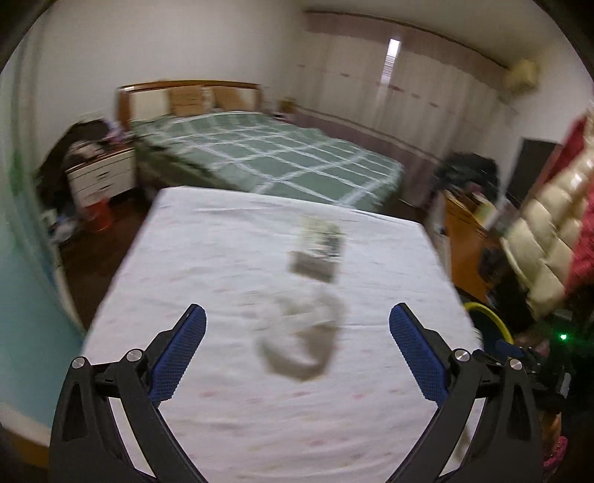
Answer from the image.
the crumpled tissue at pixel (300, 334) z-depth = 27.7 centimeters
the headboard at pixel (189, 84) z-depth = 176.0 centimeters
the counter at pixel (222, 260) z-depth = 35.1 centimeters
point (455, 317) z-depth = 34.3 centimeters
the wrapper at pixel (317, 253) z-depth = 36.7 centimeters
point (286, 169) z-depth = 120.4 centimeters
